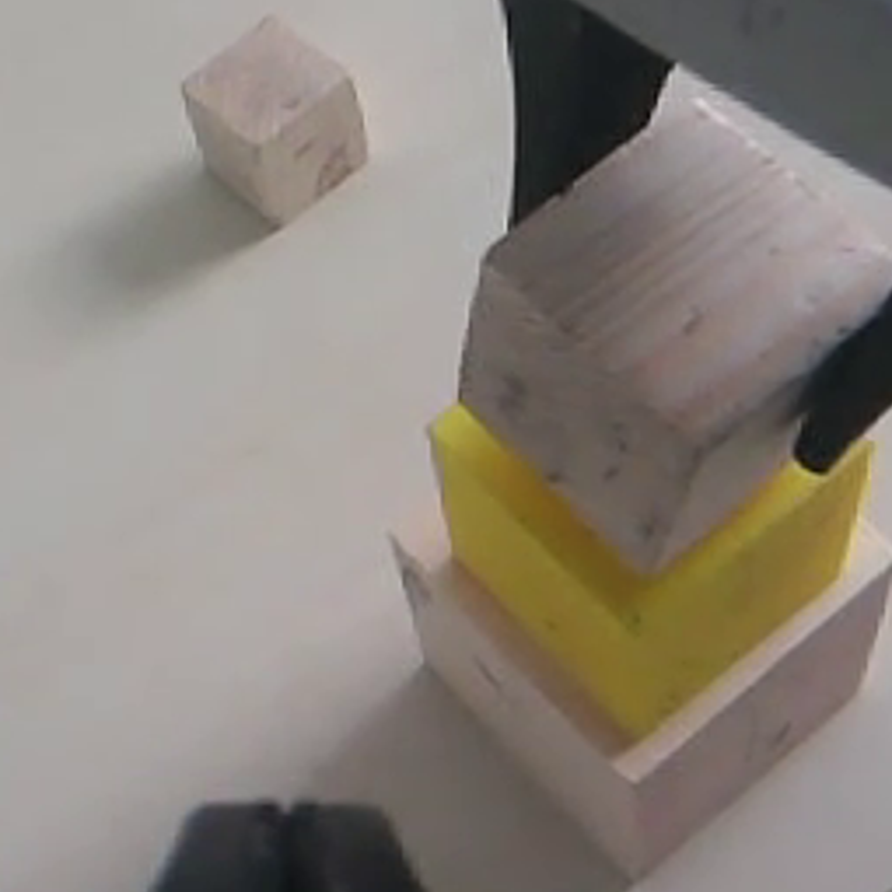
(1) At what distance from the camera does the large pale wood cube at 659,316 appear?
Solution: Around 27.0 centimeters.
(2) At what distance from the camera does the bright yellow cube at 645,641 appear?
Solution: Around 31.9 centimeters.
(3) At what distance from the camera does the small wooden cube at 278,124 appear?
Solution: Around 51.6 centimeters.
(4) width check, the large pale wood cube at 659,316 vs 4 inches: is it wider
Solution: No.
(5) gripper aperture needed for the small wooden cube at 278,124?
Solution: Around 5.3 centimeters.
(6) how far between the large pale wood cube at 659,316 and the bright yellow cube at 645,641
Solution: Around 7.4 centimeters.
